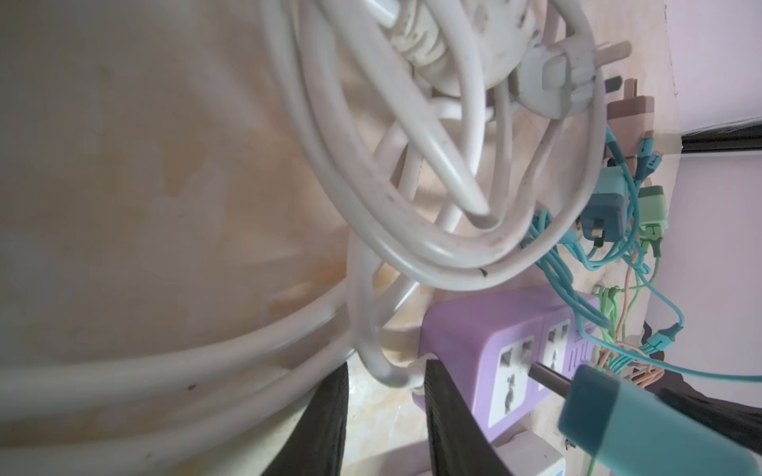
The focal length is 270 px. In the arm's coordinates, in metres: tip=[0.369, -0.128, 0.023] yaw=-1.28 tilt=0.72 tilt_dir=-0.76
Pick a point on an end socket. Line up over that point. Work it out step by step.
End socket: at (515, 383)
Going straight down, the gripper lands at: (382, 380)
Gap right in the image ≈ 0.065 m
Gap up in the image ≈ -0.021 m
Image right, in the arm's axes = (cos(yaw), sin(yaw)) = (cos(-1.28), sin(-1.28)) = (0.287, -0.958)
Image up, in the arm's axes = (-sin(yaw), cos(yaw)) = (0.958, 0.287)
Move = gap right × image right + gap up × image up = 0.065 × (0.287, -0.958) + (-0.021) × (0.958, 0.287) = (-0.001, -0.068) m
Target = tip + move = (0.369, -0.128) + (-0.001, -0.068) = (0.368, -0.196) m
Distance to move = √((-0.001)² + (-0.068)²) = 0.068 m
Lined up before moving (within 0.02 m)? 0.068 ≥ 0.02, so no
